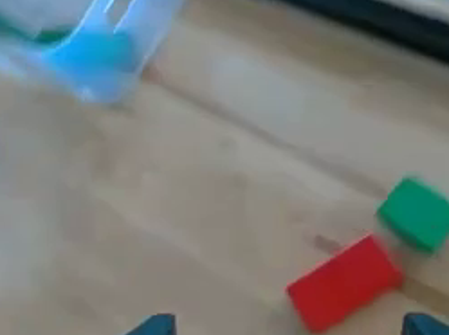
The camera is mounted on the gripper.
is the green cube located at (421, 213) less than 8 centimetres across
Yes
When the red bar located at (343, 283) is moved to the green cube located at (421, 213), does it go right or left in the photo?
right
In the image, should the red bar located at (343, 283) move up or down to reach the green cube located at (421, 213)?
up
